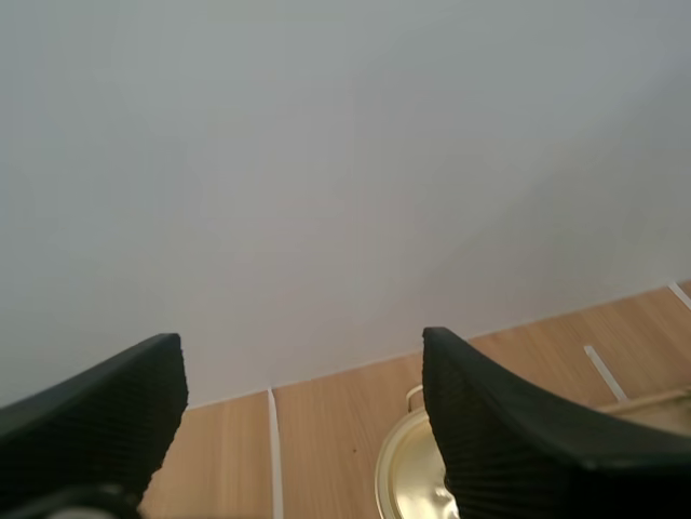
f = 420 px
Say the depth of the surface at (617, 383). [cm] 53.7cm.
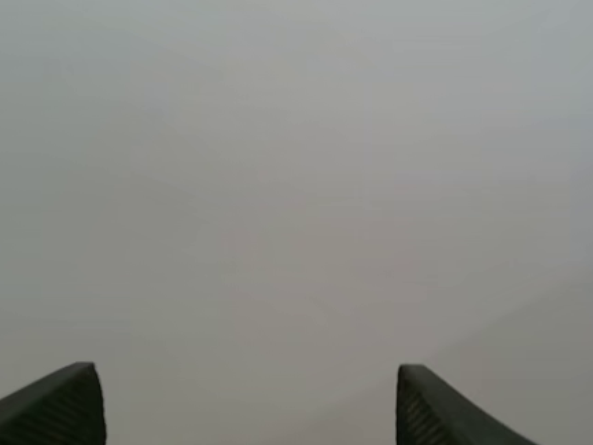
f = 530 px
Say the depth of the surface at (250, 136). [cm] 33.9cm.
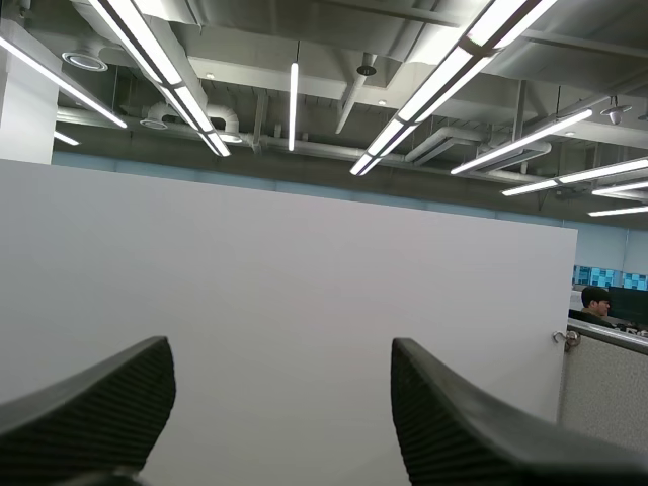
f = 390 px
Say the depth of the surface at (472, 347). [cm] 53.9cm.
